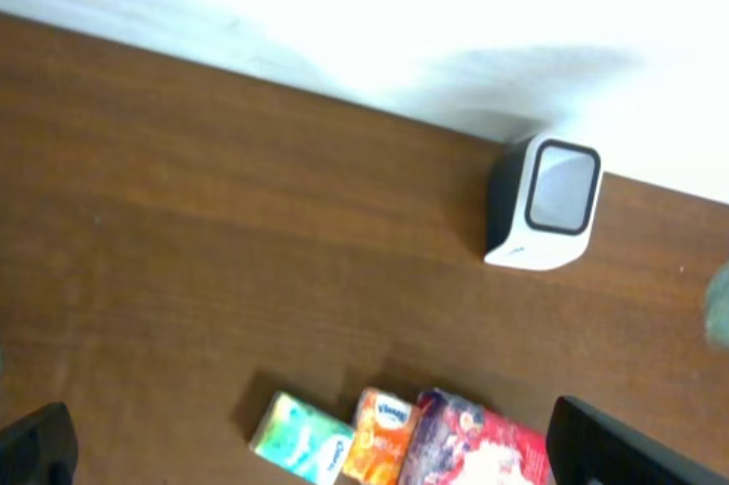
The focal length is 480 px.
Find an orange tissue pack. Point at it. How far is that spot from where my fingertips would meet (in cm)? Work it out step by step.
Where the fingertips would meet: pixel (311, 426), depth ≈ 9.5 cm
Orange tissue pack: pixel (388, 417), depth ≈ 42.3 cm
Ahead = object depth - fingertip depth = 42.3 - 9.5 = 32.8 cm
Right of the fingertips ≈ 6.5 cm
Down from the fingertips ≈ 10.8 cm
Total distance = sqrt(ahead^2 + right^2 + down^2) = sqrt(32.8^2 + 6.5^2 + 10.8^2) = 35.1 cm
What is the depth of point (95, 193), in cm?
41.7
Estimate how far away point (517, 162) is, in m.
0.460
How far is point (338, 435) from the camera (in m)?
0.400
